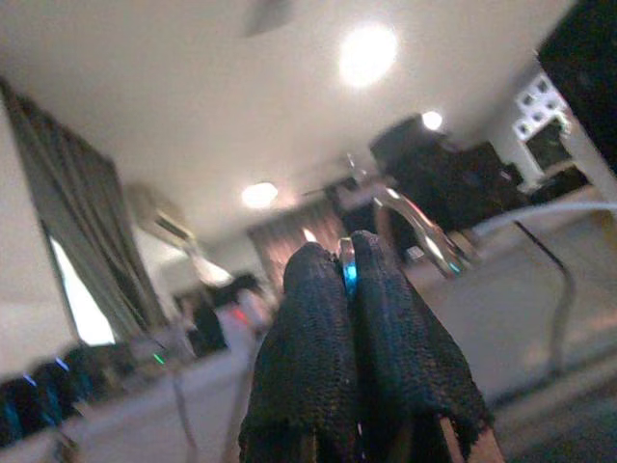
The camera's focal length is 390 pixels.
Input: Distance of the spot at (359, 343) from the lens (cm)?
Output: 6.8 centimeters
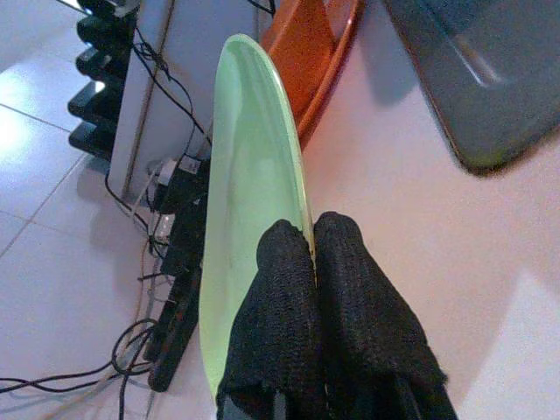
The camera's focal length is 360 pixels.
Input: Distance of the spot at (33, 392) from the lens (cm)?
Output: 54.0 centimeters
